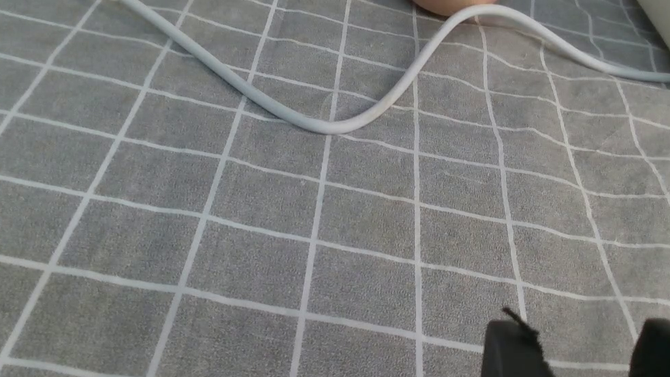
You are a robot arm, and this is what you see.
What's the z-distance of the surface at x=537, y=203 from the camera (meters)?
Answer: 0.311
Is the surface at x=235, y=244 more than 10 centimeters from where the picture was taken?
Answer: yes
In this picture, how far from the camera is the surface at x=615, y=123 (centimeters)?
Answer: 39.2
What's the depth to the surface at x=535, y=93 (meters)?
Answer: 0.395
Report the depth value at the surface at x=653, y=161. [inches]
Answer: 14.5
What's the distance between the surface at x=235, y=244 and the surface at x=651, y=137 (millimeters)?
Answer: 288
